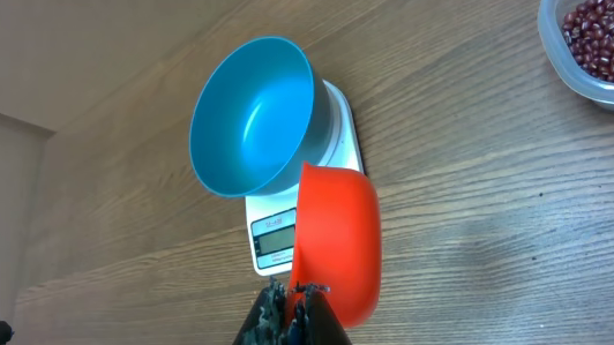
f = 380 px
- What's the range from the camera to the surface at (x=32, y=218)? Reply in plain English.
- The depth is 86.6 centimeters.
- please estimate depth for the surface at (x=38, y=112)
Reply in plain English.
- Close to 84.0 centimeters.
- I'm trying to figure out if the surface at (x=130, y=212) or the surface at (x=455, y=173) is closer to the camera. Which? Reply in plain English.
- It's the surface at (x=455, y=173).
- From where the camera sits, does the surface at (x=496, y=291) lie nearer than the surface at (x=130, y=30)? (yes/no)
- yes
- Quick one: depth of the surface at (x=55, y=81)? Reply in plain English.
- 74.4 centimeters, roughly.
- Please determine how far apart the surface at (x=496, y=291) and the surface at (x=455, y=173) are. Reply in plain English.
- About 10.5 centimeters apart.
